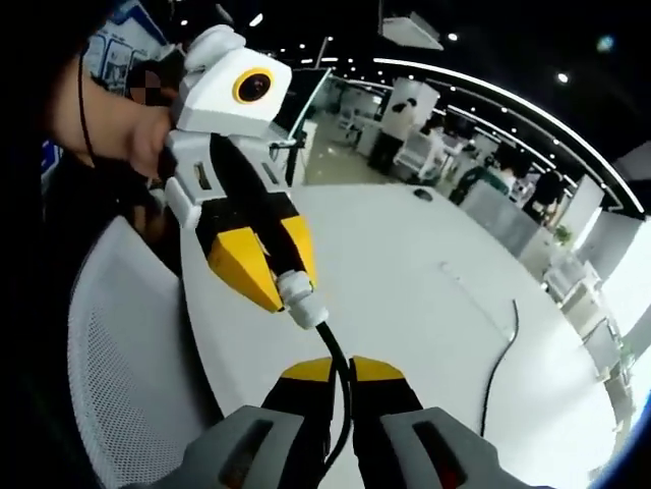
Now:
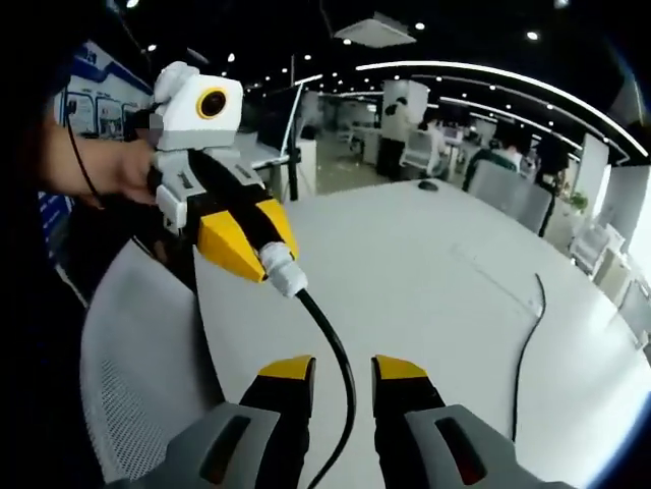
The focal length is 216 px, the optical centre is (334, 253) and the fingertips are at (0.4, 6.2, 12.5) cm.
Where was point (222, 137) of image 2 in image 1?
[253, 126]
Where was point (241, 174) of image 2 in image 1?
[267, 177]
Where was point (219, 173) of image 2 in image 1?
[243, 173]
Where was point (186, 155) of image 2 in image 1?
[208, 141]
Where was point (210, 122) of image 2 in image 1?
[244, 108]
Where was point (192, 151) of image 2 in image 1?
[216, 137]
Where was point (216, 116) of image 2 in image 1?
[253, 102]
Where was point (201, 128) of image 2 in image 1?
[233, 113]
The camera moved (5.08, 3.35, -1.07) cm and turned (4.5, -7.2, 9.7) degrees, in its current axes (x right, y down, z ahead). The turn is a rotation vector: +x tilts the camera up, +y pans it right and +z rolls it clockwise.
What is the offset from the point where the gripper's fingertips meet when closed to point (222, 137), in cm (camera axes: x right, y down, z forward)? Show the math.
Same point in image 1: (253, 126)
Lens distortion: too large to triangulate
Depth ≈ 15.9 cm
Right of the camera ≈ -10.4 cm
Down from the camera ≈ -10.8 cm
From the fingertips = (right, down, depth) − fingertips = (-10.4, -10.8, 15.9) − (0.4, 6.2, 12.5) = (-10.8, -17.0, 3.4) cm
If I closed now, would that point be between the fingertips? no
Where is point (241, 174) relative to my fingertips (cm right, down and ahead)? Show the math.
Same point in image 1: (267, 177)
Lens distortion: too large to triangulate
Depth ≈ 15.5 cm
Right of the camera ≈ -7.6 cm
Down from the camera ≈ -6.4 cm
From the fingertips = (right, down, depth) − fingertips = (-7.6, -6.4, 15.5) − (0.4, 6.2, 12.5) = (-8.0, -12.6, 3.0) cm
If I closed now, would that point be between the fingertips? no
